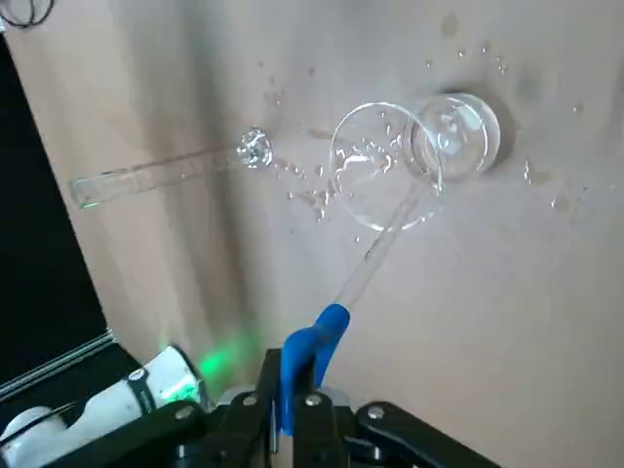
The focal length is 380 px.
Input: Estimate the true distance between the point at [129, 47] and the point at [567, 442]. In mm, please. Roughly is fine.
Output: 849
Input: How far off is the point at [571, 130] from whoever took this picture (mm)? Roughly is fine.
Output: 281
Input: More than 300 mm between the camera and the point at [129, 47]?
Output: yes
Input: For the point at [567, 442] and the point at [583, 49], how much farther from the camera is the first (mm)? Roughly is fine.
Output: 103
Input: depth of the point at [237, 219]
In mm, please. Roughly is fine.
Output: 624
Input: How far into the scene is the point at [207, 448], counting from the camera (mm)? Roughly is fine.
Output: 81
